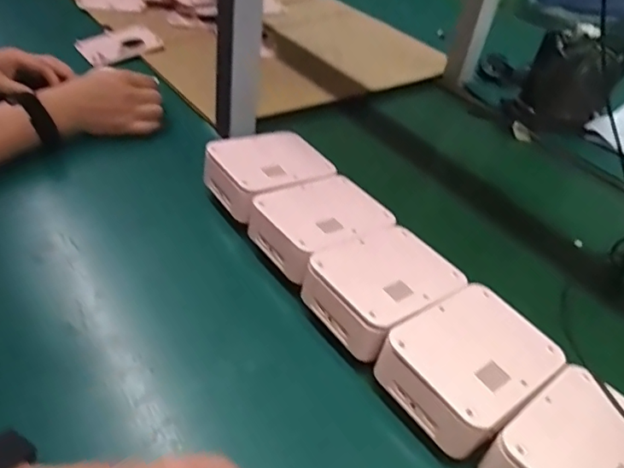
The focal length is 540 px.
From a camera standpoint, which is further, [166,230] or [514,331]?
[166,230]

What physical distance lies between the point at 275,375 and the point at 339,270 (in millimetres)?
130

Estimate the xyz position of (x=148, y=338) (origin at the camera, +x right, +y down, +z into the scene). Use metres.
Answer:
(-0.308, 0.197, 1.007)

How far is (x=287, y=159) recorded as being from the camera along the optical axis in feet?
1.99

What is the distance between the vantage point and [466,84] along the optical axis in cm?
93.7

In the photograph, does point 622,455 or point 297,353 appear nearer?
point 622,455

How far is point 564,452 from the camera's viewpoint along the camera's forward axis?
1.213 ft

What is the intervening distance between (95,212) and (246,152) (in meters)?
0.31

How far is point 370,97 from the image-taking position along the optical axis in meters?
0.86

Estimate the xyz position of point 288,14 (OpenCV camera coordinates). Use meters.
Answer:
(-0.047, -0.438, 1.079)

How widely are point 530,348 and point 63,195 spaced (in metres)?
0.61

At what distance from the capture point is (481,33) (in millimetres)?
888

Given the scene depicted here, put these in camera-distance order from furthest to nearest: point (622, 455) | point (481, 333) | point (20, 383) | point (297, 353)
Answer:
point (20, 383) > point (297, 353) > point (481, 333) > point (622, 455)

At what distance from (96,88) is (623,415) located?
0.63 meters

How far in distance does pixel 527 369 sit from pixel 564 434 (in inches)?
2.19

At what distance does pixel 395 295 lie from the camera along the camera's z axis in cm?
46.1

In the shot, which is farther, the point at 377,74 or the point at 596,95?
the point at 377,74

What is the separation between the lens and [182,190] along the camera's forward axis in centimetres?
81.5

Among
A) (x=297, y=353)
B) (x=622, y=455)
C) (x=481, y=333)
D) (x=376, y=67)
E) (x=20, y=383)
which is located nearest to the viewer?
(x=622, y=455)

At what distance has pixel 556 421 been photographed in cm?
38.9

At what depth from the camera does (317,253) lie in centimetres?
49.1

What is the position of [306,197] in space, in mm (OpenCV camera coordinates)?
(-7, -38, 560)

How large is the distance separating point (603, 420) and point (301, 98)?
72.0 centimetres
